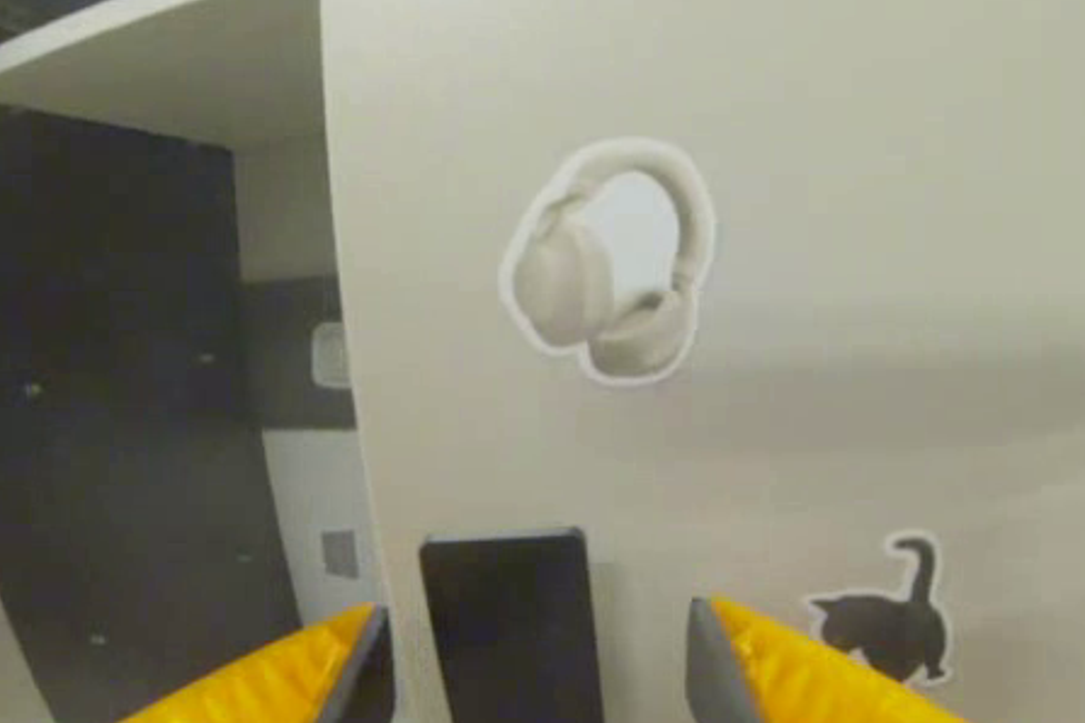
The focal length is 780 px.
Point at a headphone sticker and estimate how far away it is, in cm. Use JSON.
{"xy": [627, 328], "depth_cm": 16.9}
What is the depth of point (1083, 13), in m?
0.14
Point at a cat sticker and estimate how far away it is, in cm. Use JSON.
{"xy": [887, 627], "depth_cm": 15.9}
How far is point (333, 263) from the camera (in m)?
0.53
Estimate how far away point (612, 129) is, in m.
0.17
